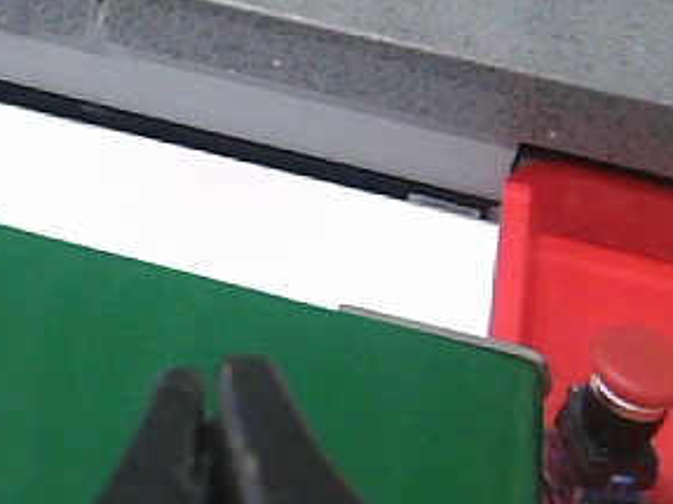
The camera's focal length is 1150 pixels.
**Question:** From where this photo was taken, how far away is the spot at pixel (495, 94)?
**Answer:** 22.2 inches.

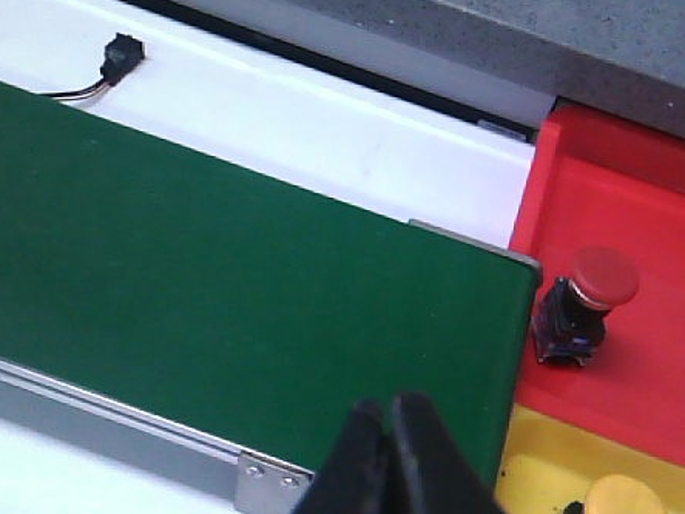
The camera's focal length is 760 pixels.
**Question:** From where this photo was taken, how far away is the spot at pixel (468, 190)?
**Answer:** 20.8 inches.

